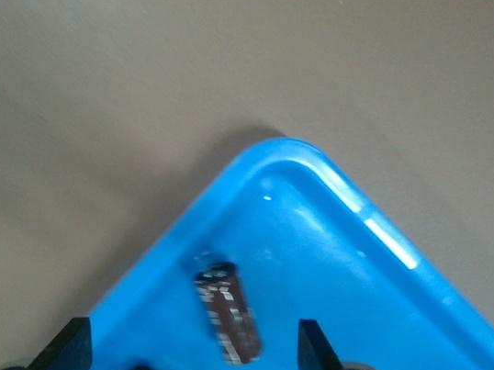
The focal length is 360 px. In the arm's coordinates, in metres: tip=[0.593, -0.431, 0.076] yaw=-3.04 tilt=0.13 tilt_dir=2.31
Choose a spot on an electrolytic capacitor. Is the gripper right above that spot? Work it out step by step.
Electrolytic capacitor: pixel (217, 283)
Spot straight below the gripper: (192, 281)
Error right in the picture ≈ 0.015 m
Error up in the picture ≈ 0.003 m
Picture right, in the arm's axes = (cos(yaw), sin(yaw)) = (cos(-3.04), sin(-3.04)) = (-0.995, -0.101)
Picture up, in the arm's axes = (-sin(yaw), cos(yaw)) = (0.101, -0.995)
Move = error right · picture right + error up · picture up = 0.015 · (-0.995, -0.101) + 0.003 · (0.101, -0.995) = (-0.015, -0.005) m
Goal = tip + move = (0.593, -0.431) + (-0.015, -0.005) = (0.578, -0.436) m
Length of the move = √((-0.015)² + (-0.005)²) = 0.016 m
Lined up (within 0.02 m)? 0.016 < 0.02, so yes
